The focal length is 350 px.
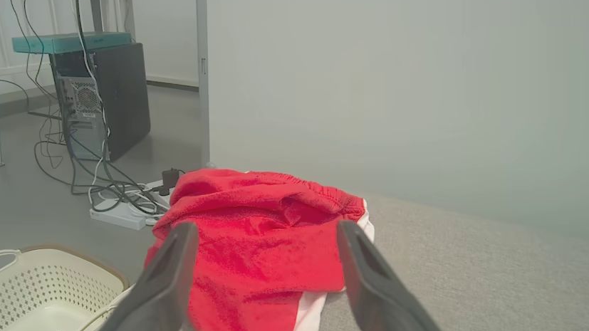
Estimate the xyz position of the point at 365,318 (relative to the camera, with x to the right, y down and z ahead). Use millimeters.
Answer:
(17, 35, 78)

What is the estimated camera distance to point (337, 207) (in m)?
0.379

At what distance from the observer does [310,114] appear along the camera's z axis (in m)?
0.835

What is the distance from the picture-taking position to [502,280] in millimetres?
349

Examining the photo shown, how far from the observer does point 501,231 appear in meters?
0.457

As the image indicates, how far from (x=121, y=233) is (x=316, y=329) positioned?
941mm

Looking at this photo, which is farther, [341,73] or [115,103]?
[115,103]

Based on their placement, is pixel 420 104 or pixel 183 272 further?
pixel 420 104

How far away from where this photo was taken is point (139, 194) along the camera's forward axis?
3.960 ft

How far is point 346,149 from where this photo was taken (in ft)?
2.734

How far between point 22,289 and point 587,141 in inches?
43.80

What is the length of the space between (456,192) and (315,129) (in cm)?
34.2

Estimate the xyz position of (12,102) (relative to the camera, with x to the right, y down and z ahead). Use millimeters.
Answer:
(-1368, -311, 1629)

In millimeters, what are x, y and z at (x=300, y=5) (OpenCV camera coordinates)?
(12, -330, 763)

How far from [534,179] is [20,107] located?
6.862 feet

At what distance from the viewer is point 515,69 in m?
0.679

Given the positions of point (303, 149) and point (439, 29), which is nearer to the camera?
point (439, 29)

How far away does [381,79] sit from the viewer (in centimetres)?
76.0

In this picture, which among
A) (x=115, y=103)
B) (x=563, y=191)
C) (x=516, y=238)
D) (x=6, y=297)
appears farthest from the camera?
(x=115, y=103)

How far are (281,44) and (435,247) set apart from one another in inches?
22.47

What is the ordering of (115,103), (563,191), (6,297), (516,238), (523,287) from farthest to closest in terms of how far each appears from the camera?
1. (115,103)
2. (563,191)
3. (6,297)
4. (516,238)
5. (523,287)

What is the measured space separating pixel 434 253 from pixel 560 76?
49.2 centimetres

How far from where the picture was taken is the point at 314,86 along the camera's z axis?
0.811m
